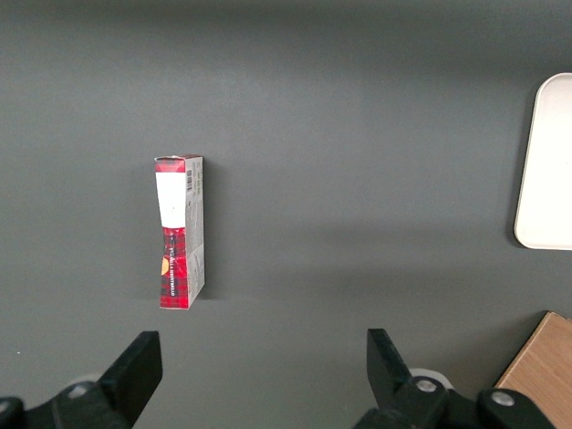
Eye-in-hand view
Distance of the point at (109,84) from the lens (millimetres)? Approx. 502 mm
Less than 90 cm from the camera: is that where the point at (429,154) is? Yep
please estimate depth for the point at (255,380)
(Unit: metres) Approx. 0.586 m
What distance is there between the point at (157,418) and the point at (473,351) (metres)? Approx. 0.548 m
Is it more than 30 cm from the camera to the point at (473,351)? Yep
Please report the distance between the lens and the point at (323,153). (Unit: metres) Approx. 0.522 m
